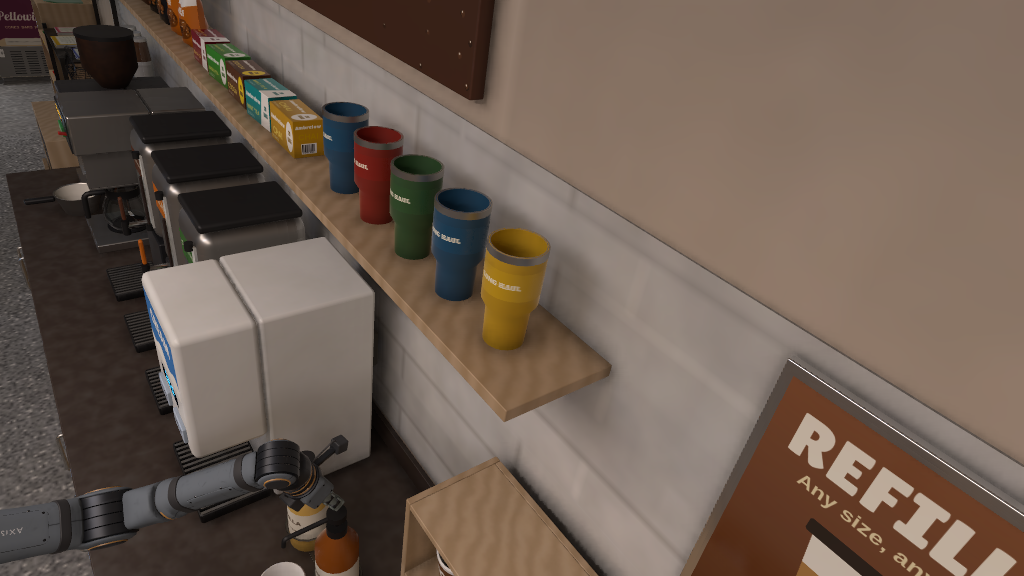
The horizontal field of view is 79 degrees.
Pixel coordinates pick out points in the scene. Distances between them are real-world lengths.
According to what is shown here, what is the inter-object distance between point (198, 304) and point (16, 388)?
7.634 ft

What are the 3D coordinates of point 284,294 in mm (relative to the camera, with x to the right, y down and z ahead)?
(-491, 14, 1341)

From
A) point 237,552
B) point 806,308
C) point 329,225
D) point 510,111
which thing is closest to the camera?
point 806,308

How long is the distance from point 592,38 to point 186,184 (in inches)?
53.51

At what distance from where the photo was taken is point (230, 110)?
156.6cm

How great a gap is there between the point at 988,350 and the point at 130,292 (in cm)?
230.3

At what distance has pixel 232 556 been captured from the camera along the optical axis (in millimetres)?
1409

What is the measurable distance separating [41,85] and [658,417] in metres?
7.263

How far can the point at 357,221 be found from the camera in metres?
1.183

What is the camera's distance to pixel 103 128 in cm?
209.8

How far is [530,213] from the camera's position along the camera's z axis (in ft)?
3.291

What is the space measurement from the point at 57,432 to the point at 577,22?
115.93 inches

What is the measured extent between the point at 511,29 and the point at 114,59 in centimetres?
224.9

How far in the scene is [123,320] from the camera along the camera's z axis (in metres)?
2.016

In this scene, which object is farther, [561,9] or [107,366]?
[107,366]

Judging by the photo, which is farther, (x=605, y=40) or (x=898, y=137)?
(x=605, y=40)

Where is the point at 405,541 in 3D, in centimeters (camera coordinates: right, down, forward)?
(-19.9, 47.4, 116.2)

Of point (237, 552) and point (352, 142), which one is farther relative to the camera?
point (237, 552)

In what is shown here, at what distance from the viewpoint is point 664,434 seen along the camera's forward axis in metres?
0.878

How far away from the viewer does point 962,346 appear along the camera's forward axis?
557 millimetres

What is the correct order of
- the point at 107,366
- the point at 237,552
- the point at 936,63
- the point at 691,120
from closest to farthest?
the point at 936,63 → the point at 691,120 → the point at 237,552 → the point at 107,366

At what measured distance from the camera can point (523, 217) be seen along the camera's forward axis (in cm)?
102.0

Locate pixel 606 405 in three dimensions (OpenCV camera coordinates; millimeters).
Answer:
(147, 182, 964)
